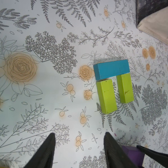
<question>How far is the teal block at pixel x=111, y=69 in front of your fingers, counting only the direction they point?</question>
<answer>12.2 cm</answer>
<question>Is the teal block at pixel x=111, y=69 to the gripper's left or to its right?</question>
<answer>right</answer>
